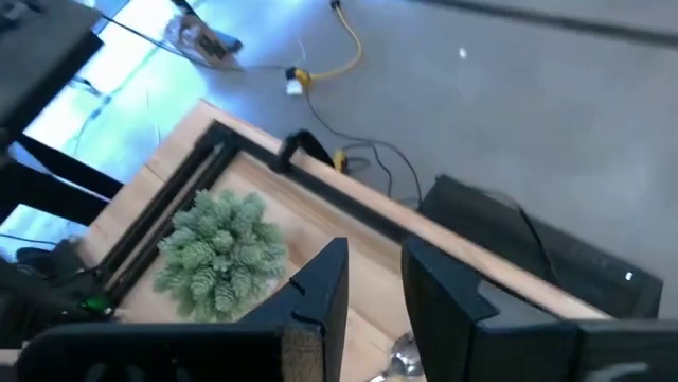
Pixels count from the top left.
Question: what is distance of pixel (385, 176) to the camera
(A) 5.5 m (B) 1.5 m (C) 2.8 m (D) 0.7 m
Answer: (B) 1.5 m

Question: In this picture, how far from the camera is pixel (110, 100)?
(A) 2.4 m (B) 6.5 m (C) 4.0 m (D) 1.5 m
Answer: (A) 2.4 m

Question: In terms of distance from the camera, by what margin does pixel (621, 154) exceed pixel (574, 261)?
(A) 0.5 m (B) 2.1 m (C) 0.8 m (D) 1.3 m
Answer: (A) 0.5 m

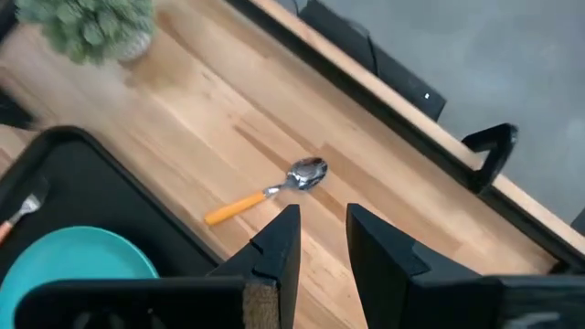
Question: what is distance of pixel (182, 63) to the camera
(A) 0.5 m (B) 0.2 m (C) 1.0 m
Answer: (A) 0.5 m

Question: In this picture, how far from the camera is pixel (49, 95)?
(A) 0.9 m (B) 1.5 m (C) 0.3 m (D) 0.5 m
Answer: (D) 0.5 m

Question: In terms of distance from the camera, by what margin does pixel (530, 73) exceed pixel (388, 61)?
(A) 0.2 m (B) 0.4 m
Answer: (B) 0.4 m

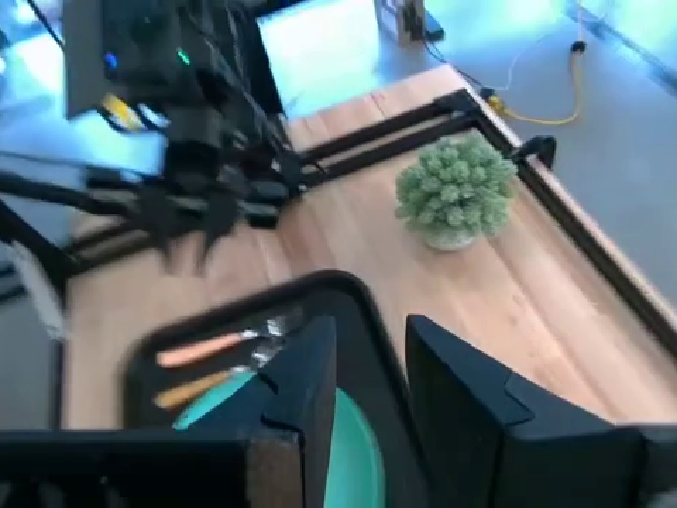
Question: what is distance of pixel (457, 297) to the camera
(A) 2.6 m (B) 5.5 m (C) 0.6 m (D) 1.3 m
Answer: (C) 0.6 m

Question: In this picture, how far from the camera is pixel (64, 282)?
(A) 0.2 m (B) 0.4 m (C) 0.1 m (D) 0.7 m
Answer: (D) 0.7 m

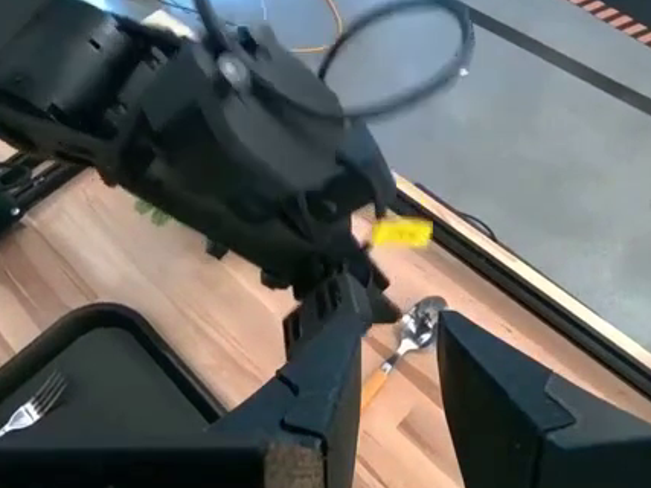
Question: what is distance of pixel (487, 44) to the camera
(A) 1.9 m (B) 3.0 m
Answer: (A) 1.9 m

Question: In this picture, how far from the camera is pixel (439, 70)?
(A) 3.6 m (B) 0.9 m (C) 1.9 m
Answer: (C) 1.9 m

